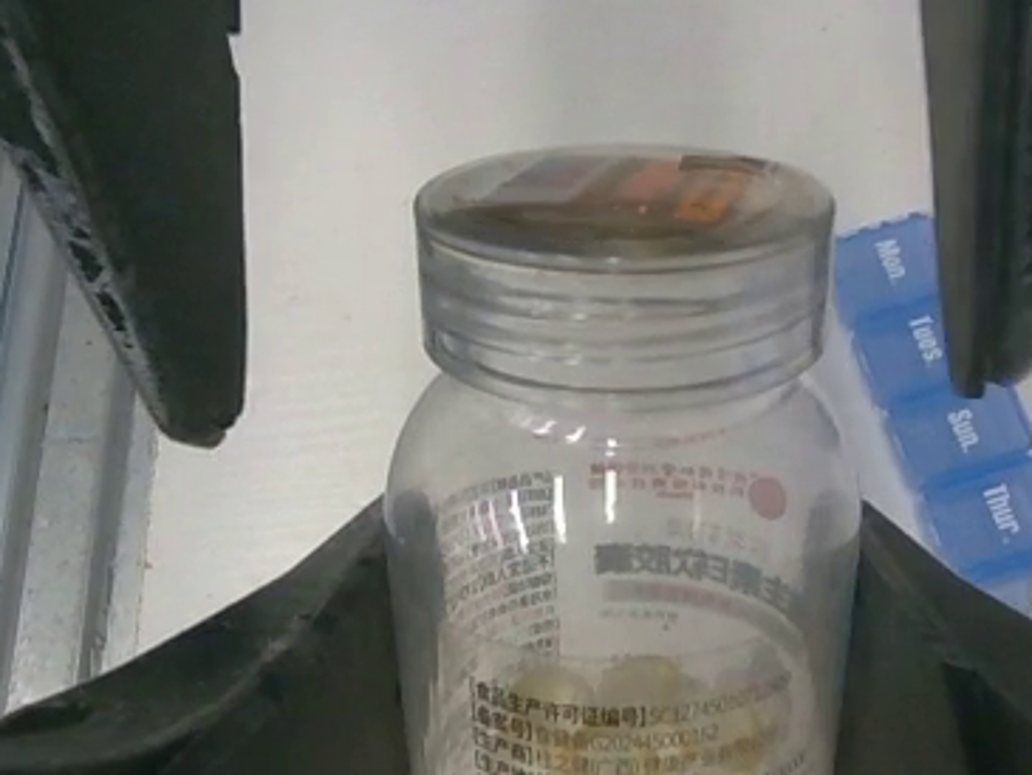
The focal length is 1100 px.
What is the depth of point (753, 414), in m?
0.098
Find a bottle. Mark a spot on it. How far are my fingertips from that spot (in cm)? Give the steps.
Where the fingertips would meet: at (627, 514), depth ≈ 14.9 cm
Bottle: at (623, 502), depth ≈ 9.6 cm
Forward = object depth - fingertip depth = 9.6 - 14.9 = -5.3 cm
Right of the fingertips ≈ 0.0 cm
Down from the fingertips ≈ -0.7 cm
Total distance = √(forward² + right² + down²) = √((-5.3)² + 0.0² + (-0.7)²) = 5.3 cm
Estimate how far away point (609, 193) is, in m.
0.099
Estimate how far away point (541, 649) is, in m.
0.100
